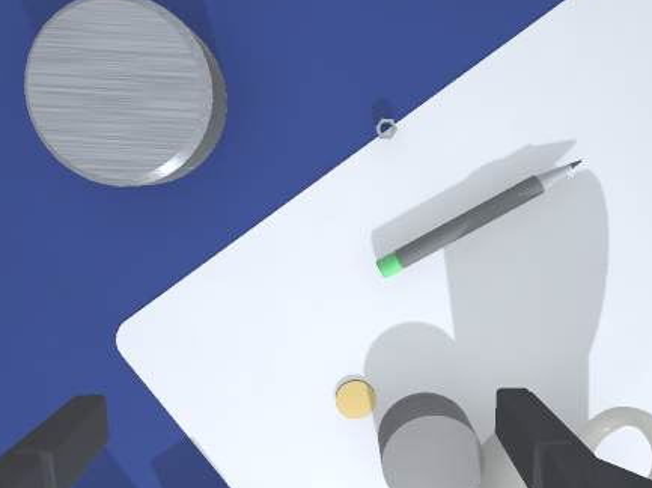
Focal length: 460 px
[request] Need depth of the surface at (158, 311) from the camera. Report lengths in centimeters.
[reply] about 25.5 cm
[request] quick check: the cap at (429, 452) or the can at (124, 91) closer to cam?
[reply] the can
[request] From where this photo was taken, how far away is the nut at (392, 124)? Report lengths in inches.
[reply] about 9.0 in
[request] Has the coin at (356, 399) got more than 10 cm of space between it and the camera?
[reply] yes
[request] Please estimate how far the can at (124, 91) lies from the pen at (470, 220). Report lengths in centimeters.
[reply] about 17.5 cm
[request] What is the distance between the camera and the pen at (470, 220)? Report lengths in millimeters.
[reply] about 231 mm
